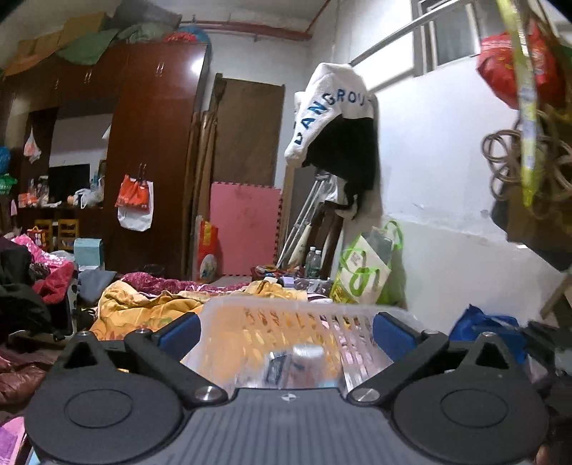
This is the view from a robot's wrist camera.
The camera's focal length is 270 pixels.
Depth reading at point [373, 77]? Answer: 121.8 cm
Checking: how far is the orange-yellow quilt at [143, 312] from my camera right now? Answer: 91.0 cm
Can you tell me which is farther away, point [146, 83] or point [463, 351]? Answer: point [146, 83]
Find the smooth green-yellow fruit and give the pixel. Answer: This image doesn't seem to have a smooth green-yellow fruit in it.
